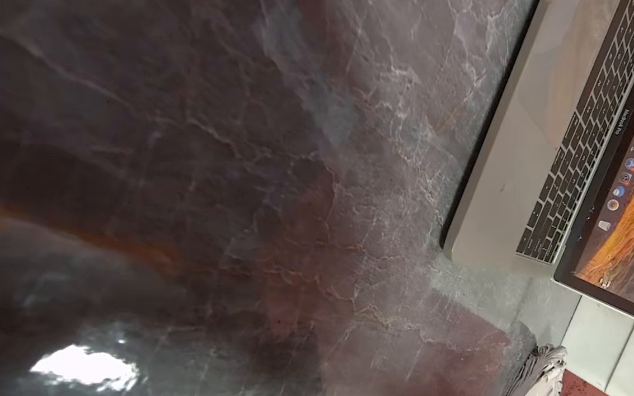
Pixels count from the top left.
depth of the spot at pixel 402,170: 152 millimeters
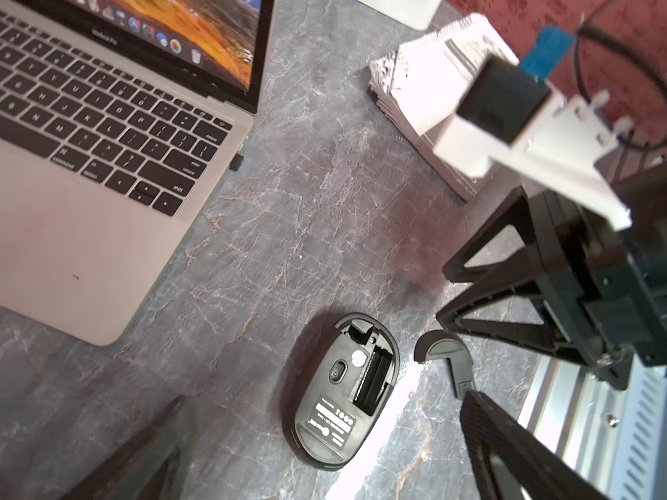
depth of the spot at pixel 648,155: 437 millimeters
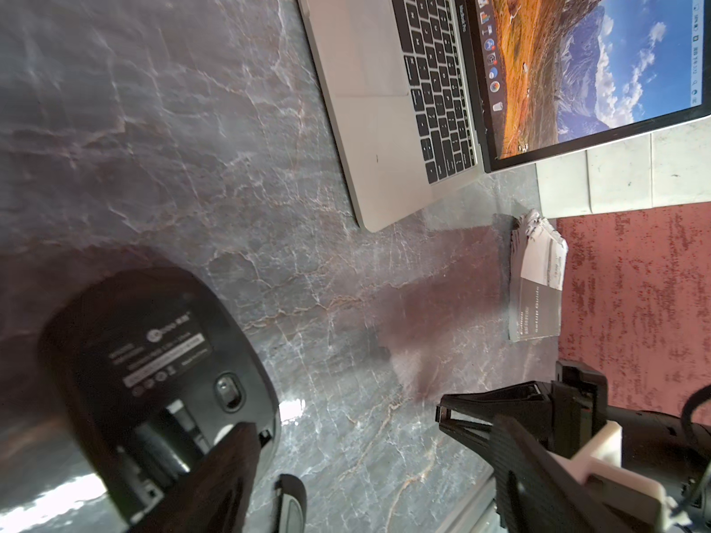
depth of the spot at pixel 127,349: 102 millimeters
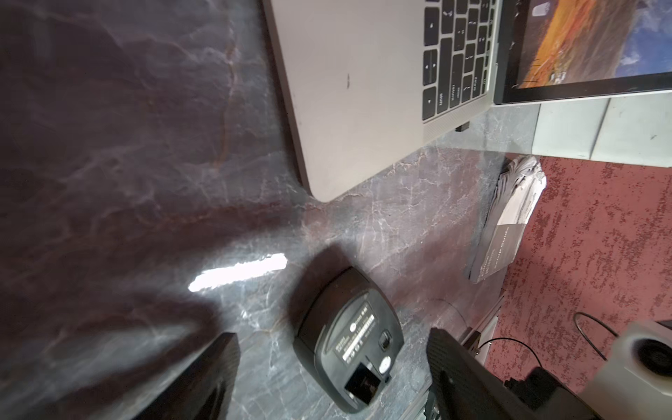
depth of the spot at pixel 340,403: 128 millimeters
